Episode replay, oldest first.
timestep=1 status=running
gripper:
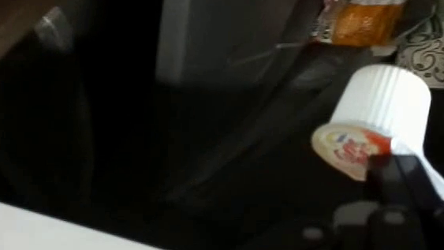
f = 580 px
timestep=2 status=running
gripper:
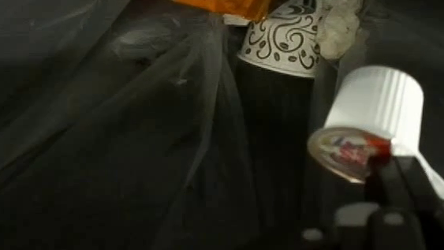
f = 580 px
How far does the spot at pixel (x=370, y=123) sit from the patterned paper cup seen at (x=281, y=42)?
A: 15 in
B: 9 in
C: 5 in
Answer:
A
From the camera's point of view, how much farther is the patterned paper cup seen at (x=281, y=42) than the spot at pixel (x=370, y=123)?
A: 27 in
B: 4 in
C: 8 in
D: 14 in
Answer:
D
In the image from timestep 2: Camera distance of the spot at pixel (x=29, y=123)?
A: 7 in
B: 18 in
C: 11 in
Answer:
B
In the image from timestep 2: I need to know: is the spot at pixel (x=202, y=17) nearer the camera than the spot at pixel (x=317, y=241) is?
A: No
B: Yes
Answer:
A
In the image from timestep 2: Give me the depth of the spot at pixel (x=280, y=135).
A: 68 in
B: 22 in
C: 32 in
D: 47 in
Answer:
B
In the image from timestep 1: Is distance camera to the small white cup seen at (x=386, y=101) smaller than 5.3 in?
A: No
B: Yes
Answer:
A
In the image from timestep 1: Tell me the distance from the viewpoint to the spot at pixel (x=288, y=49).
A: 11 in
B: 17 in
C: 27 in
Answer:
C
